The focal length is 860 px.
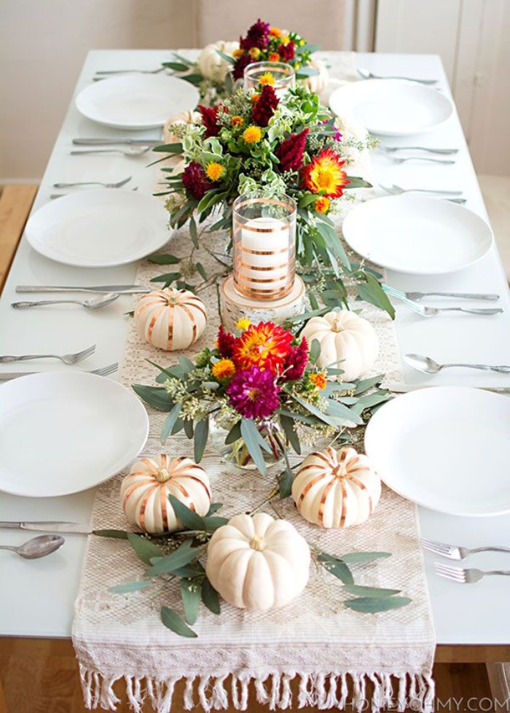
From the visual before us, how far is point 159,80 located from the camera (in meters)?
2.18

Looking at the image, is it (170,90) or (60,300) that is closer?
(60,300)

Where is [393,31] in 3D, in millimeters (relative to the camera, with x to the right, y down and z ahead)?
(473, -1112, 2955)

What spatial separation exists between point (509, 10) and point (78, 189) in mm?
1833

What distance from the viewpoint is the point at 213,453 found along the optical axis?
3.68ft

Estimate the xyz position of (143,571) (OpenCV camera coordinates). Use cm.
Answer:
(-12, 24, 96)

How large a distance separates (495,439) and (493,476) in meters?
0.06

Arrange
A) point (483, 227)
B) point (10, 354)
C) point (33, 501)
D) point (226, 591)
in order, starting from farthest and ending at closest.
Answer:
point (483, 227) > point (10, 354) > point (33, 501) > point (226, 591)

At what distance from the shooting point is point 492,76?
301 centimetres

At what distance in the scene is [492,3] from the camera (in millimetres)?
2867

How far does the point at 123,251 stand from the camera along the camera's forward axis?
1.55m

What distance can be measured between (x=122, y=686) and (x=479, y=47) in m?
2.37

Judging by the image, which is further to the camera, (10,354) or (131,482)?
(10,354)

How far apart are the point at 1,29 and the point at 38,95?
0.86 ft

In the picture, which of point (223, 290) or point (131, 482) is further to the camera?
point (223, 290)

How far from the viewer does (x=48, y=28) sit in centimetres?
311

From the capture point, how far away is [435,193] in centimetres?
173

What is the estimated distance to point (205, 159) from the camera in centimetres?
136

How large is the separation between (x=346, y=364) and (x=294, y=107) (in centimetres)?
49

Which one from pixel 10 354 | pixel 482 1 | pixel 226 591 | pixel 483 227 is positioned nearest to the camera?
pixel 226 591

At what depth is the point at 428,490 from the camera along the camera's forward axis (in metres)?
1.05

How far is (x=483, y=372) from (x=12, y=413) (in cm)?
67

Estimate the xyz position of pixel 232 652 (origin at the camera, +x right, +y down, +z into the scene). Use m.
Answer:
(-0.02, 0.31, 0.89)
